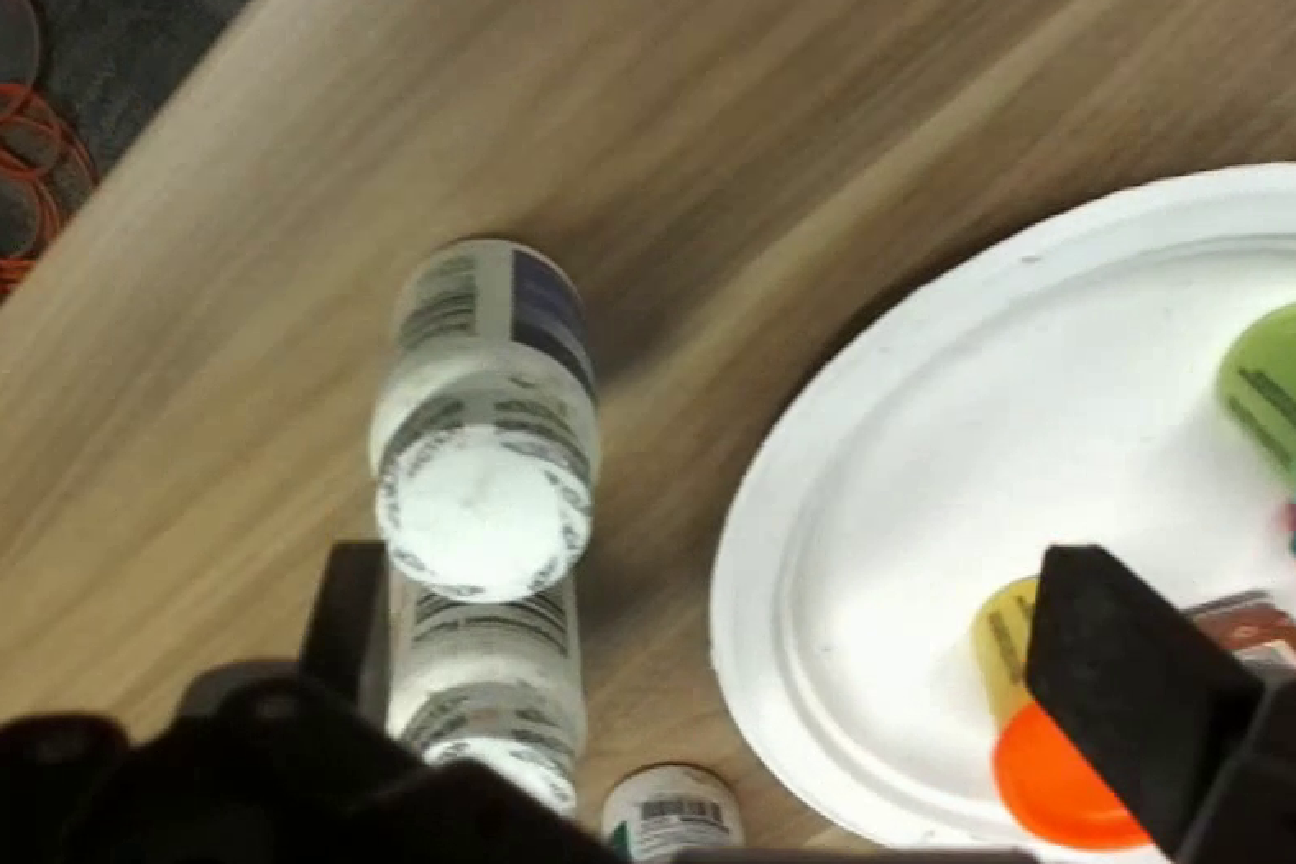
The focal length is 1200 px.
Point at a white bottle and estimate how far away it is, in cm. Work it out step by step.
Position in the image: (487, 422)
Edges: (373, 421), (597, 421)
Size in pixels = 597 - 373 = 224 px
True size ≈ 4.3 cm
Distance from the camera = focal length * true size / size in pixels = 1200 * 4.3 / 224 = 23.0 cm
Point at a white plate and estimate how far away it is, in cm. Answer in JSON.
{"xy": [1004, 431], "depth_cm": 30.0}
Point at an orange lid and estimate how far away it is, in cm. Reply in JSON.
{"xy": [1070, 812], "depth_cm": 29.9}
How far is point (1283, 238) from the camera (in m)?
0.26
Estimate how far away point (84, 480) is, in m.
0.32
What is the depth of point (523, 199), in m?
0.28
